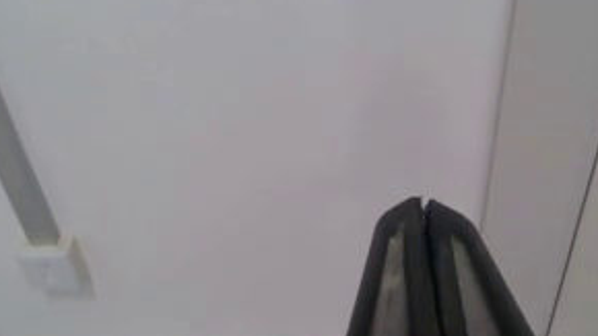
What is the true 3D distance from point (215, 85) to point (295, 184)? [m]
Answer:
0.172 m
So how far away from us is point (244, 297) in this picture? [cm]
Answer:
105.5 cm
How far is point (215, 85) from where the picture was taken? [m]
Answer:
0.829 m
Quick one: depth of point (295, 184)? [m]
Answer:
0.912 m
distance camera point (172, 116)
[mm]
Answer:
859 mm
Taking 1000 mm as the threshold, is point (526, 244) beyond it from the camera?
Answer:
no
